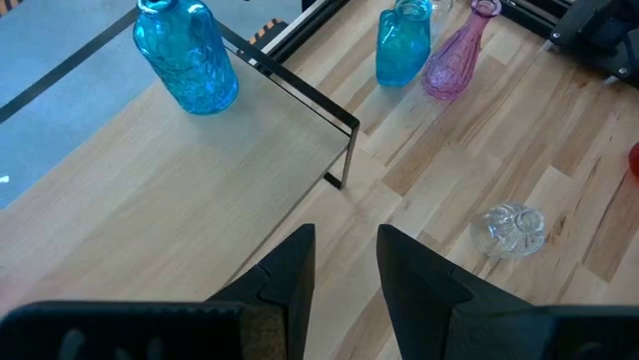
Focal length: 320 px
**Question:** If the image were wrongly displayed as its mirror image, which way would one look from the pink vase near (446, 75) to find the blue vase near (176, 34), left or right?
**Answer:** Right.

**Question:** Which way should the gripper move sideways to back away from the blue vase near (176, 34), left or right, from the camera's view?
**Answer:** Right.

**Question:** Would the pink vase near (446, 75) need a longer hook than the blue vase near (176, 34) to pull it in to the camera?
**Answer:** Yes.

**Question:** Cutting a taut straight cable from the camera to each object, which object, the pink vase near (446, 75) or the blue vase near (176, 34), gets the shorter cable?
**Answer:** The blue vase.

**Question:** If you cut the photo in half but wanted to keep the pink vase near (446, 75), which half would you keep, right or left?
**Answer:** Right.

